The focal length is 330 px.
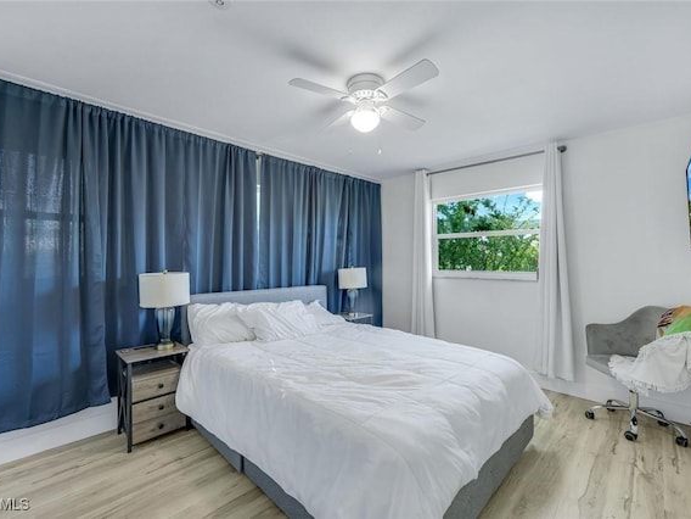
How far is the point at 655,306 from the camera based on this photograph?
305 centimetres

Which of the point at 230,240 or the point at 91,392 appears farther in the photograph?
the point at 230,240

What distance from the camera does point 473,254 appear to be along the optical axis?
4.35 metres

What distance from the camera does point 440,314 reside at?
450cm

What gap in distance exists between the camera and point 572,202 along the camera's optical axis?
3525mm

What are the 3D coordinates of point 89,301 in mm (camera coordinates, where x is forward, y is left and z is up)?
(2442, 1945, -319)

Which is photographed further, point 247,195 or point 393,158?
point 393,158

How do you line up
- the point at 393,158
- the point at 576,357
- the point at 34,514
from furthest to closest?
the point at 393,158 > the point at 576,357 > the point at 34,514

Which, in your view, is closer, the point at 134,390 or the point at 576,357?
the point at 134,390

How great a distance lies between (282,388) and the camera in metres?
1.83

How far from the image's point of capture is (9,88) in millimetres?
2162

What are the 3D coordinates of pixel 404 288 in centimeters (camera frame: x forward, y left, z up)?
(494, -87, -43)

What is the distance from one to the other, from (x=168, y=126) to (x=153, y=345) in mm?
1947

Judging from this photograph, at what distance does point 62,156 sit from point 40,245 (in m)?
0.68

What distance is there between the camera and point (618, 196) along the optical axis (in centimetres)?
327

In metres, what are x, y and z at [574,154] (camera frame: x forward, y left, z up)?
(3.50, -2.36, 1.09)

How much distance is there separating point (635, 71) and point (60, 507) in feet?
14.4

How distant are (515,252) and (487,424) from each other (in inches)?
108

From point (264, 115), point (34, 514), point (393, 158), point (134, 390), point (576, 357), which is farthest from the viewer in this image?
point (393, 158)

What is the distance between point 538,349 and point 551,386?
0.43m

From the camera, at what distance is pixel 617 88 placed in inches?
96.9

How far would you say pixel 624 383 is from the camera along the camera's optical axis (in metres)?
2.63

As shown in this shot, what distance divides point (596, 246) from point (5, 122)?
16.5ft
